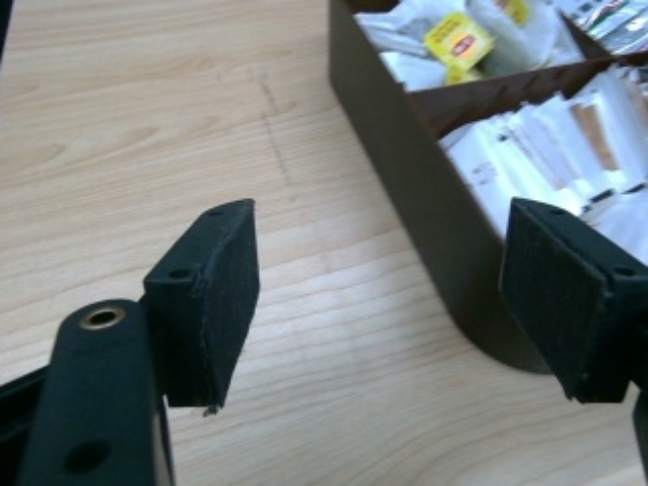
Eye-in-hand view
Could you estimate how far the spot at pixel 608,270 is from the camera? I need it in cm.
That's 7.1 centimeters.
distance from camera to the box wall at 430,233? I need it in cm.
About 18.6 centimeters from the camera.
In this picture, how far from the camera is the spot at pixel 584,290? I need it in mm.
75 millimeters or so.
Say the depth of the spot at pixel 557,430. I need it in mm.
It's roughly 160 millimeters from the lens.
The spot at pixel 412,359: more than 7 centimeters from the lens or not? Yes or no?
Yes.
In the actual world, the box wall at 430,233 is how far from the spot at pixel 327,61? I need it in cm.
That's roughly 17.3 centimeters.
